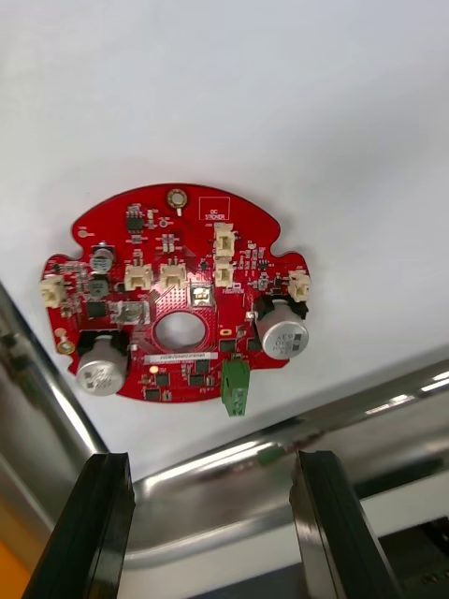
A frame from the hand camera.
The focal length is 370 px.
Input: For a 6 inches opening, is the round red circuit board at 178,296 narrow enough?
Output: yes
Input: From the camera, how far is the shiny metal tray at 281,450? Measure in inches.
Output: 6.3 inches
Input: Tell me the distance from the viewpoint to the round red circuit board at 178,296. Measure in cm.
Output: 12.8 centimetres
